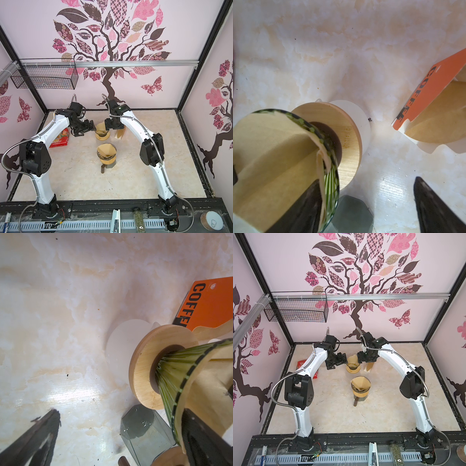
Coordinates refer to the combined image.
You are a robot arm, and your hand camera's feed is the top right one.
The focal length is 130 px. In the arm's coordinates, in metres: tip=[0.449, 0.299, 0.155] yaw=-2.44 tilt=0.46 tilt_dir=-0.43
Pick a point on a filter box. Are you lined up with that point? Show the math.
Filter box: at (448, 81)
Where the gripper would land: (382, 137)
Error right in the picture ≈ 0.063 m
Error up in the picture ≈ 0.071 m
Picture right, in the arm's axes = (cos(yaw), sin(yaw)) = (cos(-2.44), sin(-2.44)) = (-0.764, -0.645)
Picture up, in the arm's axes = (-sin(yaw), cos(yaw)) = (0.645, -0.764)
Move = error right × picture right + error up × picture up = 0.063 × (-0.764, -0.645) + 0.071 × (0.645, -0.764) = (-0.002, -0.095) m
Goal = tip + move = (0.449, 0.299) + (-0.002, -0.095) = (0.447, 0.204) m
Distance to move = √((-0.002)² + (-0.095)²) = 0.095 m
Lined up (within 0.02 m)? 0.095 ≥ 0.02, so no
